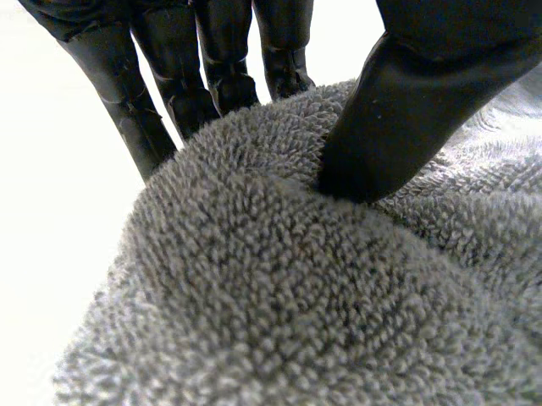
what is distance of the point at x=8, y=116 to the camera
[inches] 17.9 in or so.
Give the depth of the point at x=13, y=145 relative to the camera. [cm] The camera is 45.7 cm from the point at x=13, y=145.
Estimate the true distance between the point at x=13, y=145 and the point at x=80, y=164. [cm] It comes to 8.6 cm.
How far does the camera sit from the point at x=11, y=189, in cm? Maybe 44.6 cm.
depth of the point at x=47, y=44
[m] 0.469 m from the camera.
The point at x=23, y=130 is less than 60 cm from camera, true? yes
